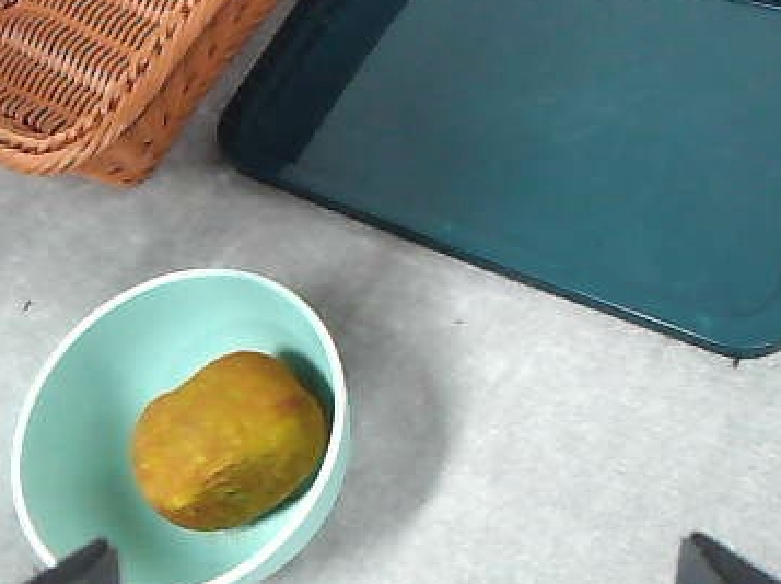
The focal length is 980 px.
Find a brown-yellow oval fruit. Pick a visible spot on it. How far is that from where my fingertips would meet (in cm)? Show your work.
Where the fingertips would meet: pixel (405, 568), depth ~ 12.3 cm
Brown-yellow oval fruit: pixel (228, 445), depth ~ 33.8 cm
Forward = object depth - fingertip depth = 33.8 - 12.3 = 21.5 cm
Right of the fingertips ~ -5.9 cm
Down from the fingertips ~ 0.9 cm
Total distance = sqrt(forward**2 + right**2 + down**2) = sqrt(21.5**2 + (-5.9)**2 + 0.9**2) = 22.3 cm
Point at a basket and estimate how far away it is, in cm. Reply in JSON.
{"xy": [66, 22], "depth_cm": 50.0}
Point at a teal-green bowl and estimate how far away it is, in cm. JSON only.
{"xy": [169, 324], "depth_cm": 37.7}
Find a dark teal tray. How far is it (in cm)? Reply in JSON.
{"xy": [646, 136], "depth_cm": 40.0}
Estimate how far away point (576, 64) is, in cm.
42.4
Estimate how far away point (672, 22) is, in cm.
42.1
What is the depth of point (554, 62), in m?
0.427
